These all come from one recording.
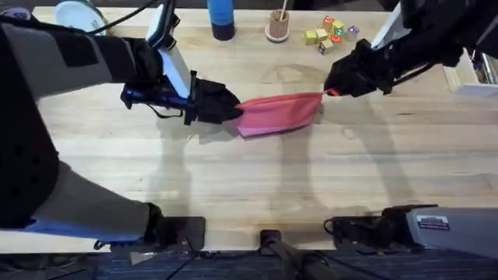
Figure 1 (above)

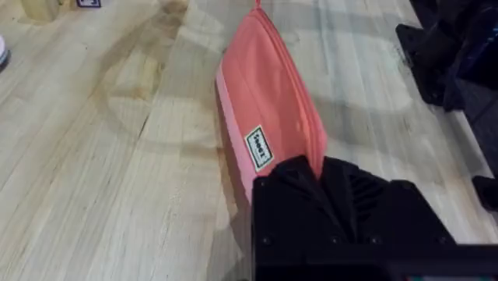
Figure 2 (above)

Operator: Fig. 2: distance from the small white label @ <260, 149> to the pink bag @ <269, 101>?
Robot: About 3.8 cm.
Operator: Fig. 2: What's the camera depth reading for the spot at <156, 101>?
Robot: About 32.7 cm.
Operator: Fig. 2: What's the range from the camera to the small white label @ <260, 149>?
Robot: About 22.2 cm.
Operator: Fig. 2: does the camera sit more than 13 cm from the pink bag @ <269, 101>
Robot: Yes.
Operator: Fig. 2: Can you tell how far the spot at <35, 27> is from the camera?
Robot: About 35.2 cm.
